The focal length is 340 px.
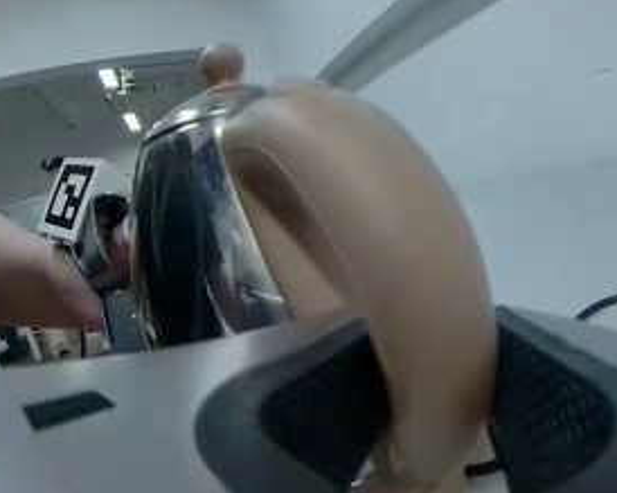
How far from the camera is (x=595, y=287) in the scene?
232mm

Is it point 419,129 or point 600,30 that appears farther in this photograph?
point 419,129

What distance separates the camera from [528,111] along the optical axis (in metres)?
0.804

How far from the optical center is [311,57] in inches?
65.34

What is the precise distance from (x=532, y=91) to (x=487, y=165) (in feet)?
1.080

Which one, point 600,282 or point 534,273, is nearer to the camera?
point 600,282

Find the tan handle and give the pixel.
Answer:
[399,284]

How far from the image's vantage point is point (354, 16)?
1.202 metres

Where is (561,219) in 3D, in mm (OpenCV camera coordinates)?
(357, -19, 405)

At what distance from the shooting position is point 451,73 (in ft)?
3.342

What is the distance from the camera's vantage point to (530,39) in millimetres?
688

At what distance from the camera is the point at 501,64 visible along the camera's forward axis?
81.7 cm

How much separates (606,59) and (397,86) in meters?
0.913

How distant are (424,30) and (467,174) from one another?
59.0 centimetres

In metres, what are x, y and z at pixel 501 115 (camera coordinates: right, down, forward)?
(0.595, -0.397, 0.901)

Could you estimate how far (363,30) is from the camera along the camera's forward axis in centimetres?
118.2

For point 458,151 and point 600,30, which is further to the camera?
point 458,151

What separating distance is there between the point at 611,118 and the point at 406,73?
86.1 cm
